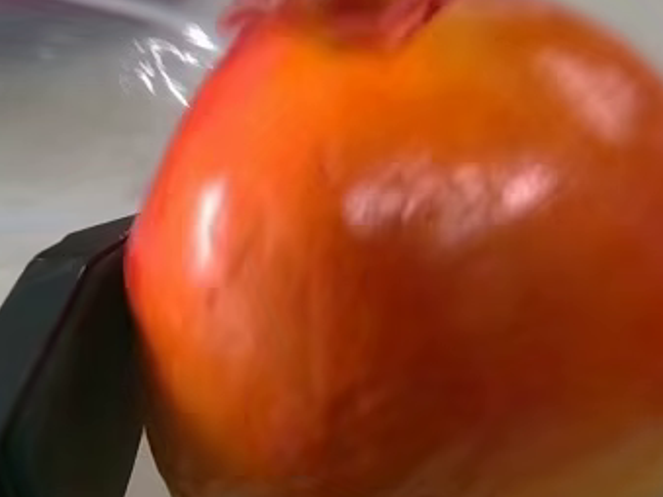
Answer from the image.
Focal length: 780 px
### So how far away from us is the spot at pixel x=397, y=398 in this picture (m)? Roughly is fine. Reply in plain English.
The spot at pixel x=397, y=398 is at a depth of 0.06 m.

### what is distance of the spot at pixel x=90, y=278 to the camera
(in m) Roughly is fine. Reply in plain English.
Seen from the camera, the spot at pixel x=90, y=278 lies at a depth of 0.08 m.

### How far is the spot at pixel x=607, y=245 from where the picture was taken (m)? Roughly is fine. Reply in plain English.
Seen from the camera, the spot at pixel x=607, y=245 lies at a depth of 0.06 m.

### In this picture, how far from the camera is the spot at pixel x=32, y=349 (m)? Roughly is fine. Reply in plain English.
The depth at the spot at pixel x=32, y=349 is 0.07 m.

